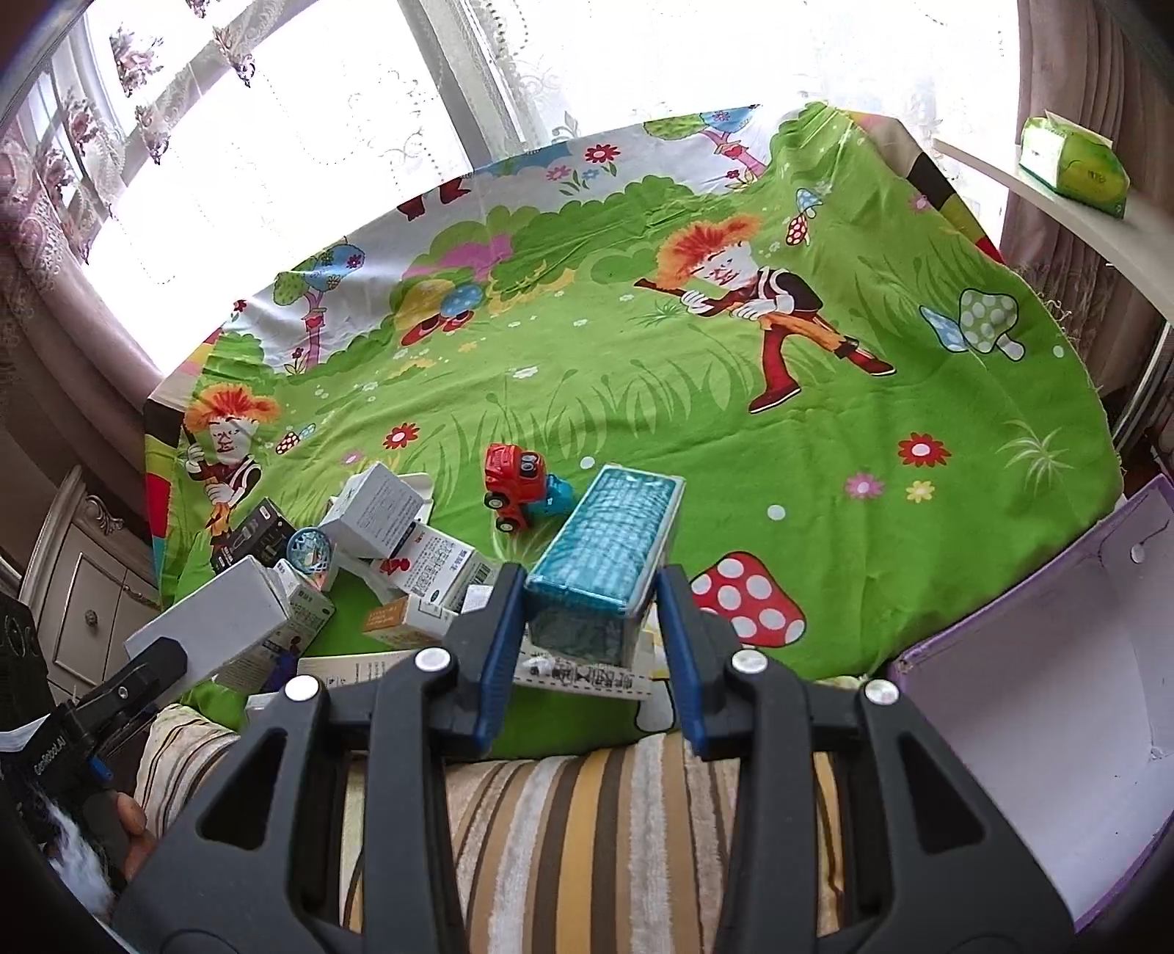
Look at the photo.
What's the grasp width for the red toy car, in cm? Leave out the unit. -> 3.4
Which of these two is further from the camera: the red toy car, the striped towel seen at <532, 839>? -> red toy car
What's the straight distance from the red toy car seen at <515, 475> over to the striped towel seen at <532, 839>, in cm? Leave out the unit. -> 17.9
